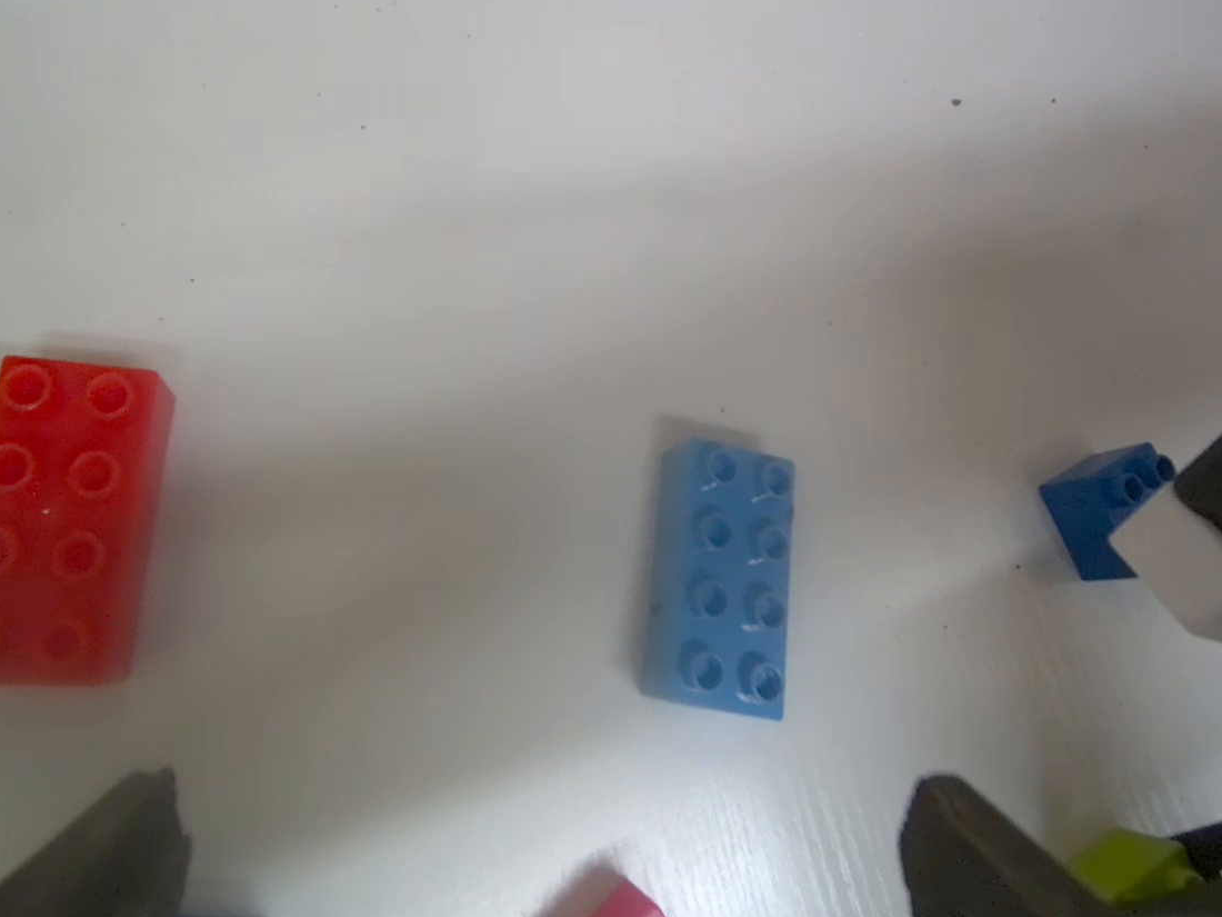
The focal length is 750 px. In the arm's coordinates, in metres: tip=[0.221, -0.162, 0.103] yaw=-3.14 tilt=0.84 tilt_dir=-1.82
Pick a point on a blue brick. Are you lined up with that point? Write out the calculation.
Blue brick: pixel (721, 558)
Going straight down, the gripper lands at: (439, 742)
Gap right in the image ≈ 0.068 m
Gap up in the image ≈ 0.041 m
Image right, in the arm's axes = (cos(yaw), sin(yaw)) = (cos(-3.14), sin(-3.14)) = (-1.000, -0.002)
Image up, in the arm's axes = (-sin(yaw), cos(yaw)) = (0.002, -1.000)
Move = gap right * image right + gap up * image up = 0.068 * (-1.000, -0.002) + 0.041 * (0.002, -1.000) = (-0.068, -0.041) m
Goal = tip + move = (0.221, -0.162) + (-0.068, -0.041) = (0.153, -0.203) m
Length of the move = sqrt((-0.068)^2 + (-0.041)^2) = 0.079 m
Lined up (within 0.02 m)? 0.079 >= 0.02, so no
